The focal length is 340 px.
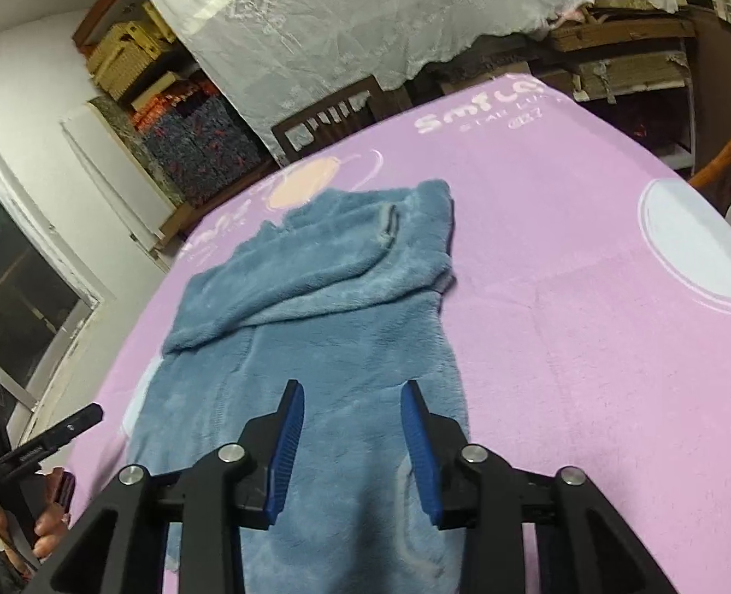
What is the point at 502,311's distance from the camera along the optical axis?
0.212m

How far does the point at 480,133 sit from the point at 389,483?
0.456 metres

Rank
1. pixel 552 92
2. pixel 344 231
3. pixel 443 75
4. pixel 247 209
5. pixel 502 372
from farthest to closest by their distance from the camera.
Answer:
pixel 443 75
pixel 247 209
pixel 552 92
pixel 344 231
pixel 502 372

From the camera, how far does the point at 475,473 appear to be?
67 mm

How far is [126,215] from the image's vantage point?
1214 mm

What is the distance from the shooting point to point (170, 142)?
130.1 cm

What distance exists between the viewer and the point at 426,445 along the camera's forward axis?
0.081m

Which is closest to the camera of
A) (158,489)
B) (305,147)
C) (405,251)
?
(158,489)

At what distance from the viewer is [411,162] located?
0.456 meters

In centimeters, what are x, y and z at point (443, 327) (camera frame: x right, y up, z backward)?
(5.4, -2.0, -22.6)

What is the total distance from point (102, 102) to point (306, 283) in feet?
5.673

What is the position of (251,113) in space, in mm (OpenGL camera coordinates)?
(-411, 679, -1053)

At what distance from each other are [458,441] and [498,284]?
0.171 m

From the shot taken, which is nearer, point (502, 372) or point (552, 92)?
point (502, 372)

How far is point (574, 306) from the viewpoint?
185 millimetres

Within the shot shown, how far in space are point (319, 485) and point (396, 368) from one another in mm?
85

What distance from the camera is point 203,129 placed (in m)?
1.260

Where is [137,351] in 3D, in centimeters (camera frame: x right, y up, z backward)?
(-38.9, -9.1, -47.4)

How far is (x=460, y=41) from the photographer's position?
0.841m

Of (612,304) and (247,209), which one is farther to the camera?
(247,209)

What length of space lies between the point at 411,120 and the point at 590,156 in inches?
14.76

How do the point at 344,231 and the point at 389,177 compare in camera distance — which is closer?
the point at 344,231

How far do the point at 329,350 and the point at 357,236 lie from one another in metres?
0.115
